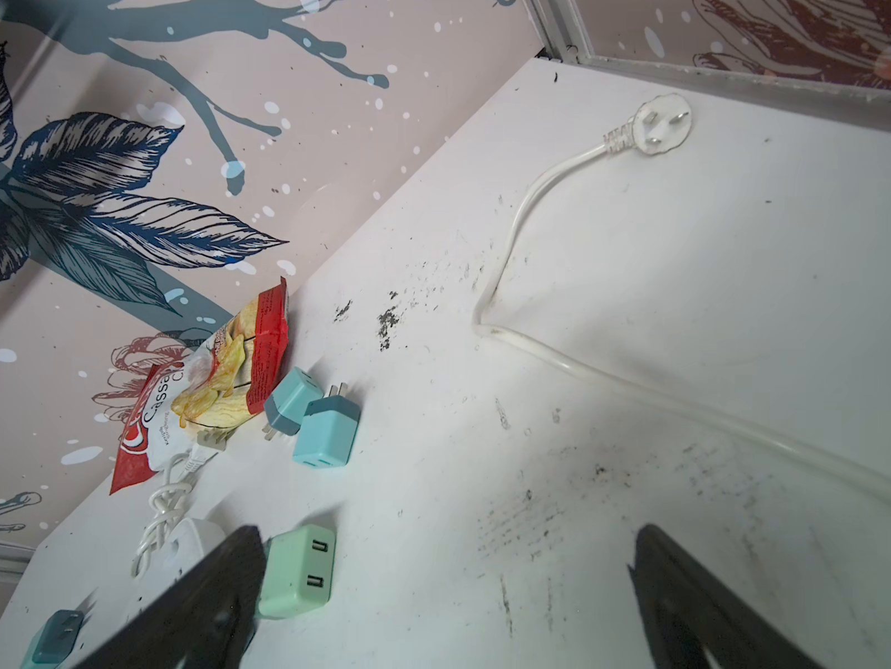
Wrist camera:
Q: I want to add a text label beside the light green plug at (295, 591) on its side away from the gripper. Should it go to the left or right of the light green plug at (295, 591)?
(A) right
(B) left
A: B
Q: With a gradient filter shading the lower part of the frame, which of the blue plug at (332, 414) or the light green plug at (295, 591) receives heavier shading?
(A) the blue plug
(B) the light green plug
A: B
